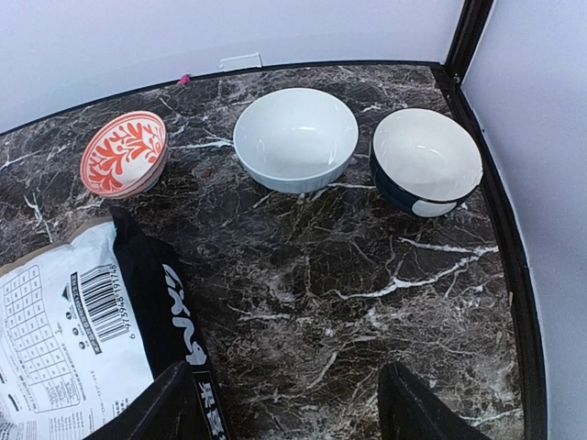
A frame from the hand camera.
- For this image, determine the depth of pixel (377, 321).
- Around 10.8 inches
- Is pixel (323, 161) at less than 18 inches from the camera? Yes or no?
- Yes
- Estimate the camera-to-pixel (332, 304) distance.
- Around 11.2 inches
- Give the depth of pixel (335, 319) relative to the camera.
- Around 11.0 inches
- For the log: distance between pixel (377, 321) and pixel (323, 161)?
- Around 6.6 inches
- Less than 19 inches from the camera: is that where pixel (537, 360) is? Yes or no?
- Yes
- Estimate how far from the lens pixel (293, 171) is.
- Around 12.7 inches
